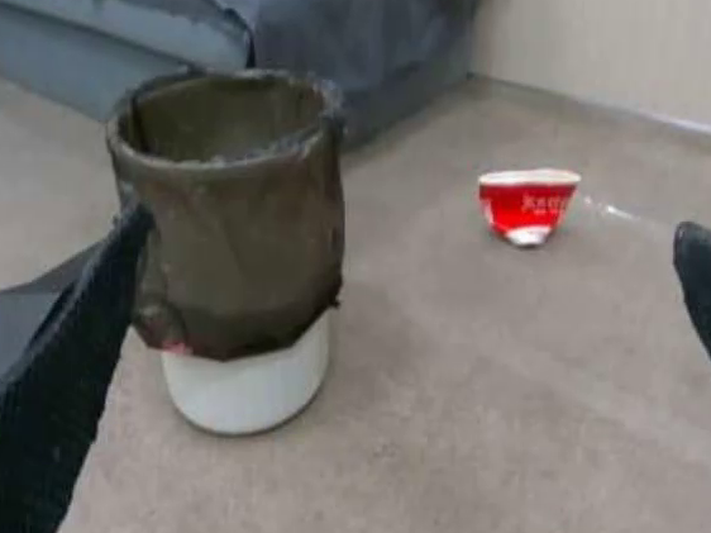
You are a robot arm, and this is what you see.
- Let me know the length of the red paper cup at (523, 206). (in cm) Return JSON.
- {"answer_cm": 13.9}
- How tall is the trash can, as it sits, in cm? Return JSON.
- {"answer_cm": 25.4}
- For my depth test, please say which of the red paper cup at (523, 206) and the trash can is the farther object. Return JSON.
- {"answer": "red paper cup"}
